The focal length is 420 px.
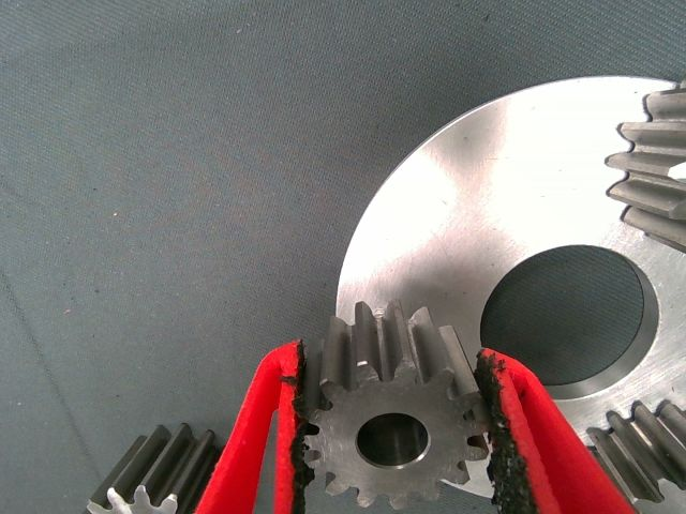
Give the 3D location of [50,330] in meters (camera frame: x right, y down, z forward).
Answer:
(-0.110, 0.025, 0.152)

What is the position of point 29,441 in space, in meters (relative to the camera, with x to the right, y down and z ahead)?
(-0.132, 0.074, 0.170)

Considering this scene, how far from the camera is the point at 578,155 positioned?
11.0cm

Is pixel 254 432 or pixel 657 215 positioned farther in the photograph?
pixel 657 215

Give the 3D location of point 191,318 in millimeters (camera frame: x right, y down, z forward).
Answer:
(-55, 20, 145)

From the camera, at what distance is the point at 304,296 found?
0.140 m

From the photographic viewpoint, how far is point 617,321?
13.2 centimetres

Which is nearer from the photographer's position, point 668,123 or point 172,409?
point 668,123

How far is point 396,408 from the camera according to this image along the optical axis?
80mm

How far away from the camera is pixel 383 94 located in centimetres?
11.9

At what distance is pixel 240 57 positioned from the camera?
0.117 meters

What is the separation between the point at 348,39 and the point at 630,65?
0.077 metres

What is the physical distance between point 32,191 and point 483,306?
5.85 inches

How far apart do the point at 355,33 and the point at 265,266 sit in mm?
74

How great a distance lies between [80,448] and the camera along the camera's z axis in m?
0.169

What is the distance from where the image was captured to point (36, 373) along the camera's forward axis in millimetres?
158

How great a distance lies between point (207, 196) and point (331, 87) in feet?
0.166

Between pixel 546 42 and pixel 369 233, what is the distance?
7.1 centimetres

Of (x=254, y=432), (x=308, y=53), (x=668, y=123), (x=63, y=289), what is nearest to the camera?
(x=254, y=432)

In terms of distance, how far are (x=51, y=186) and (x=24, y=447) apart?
0.114 m

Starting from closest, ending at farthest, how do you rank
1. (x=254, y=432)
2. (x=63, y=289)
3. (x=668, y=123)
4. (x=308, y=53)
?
(x=254, y=432) → (x=668, y=123) → (x=308, y=53) → (x=63, y=289)

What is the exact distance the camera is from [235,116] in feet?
0.402

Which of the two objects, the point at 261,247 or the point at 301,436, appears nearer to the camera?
the point at 301,436
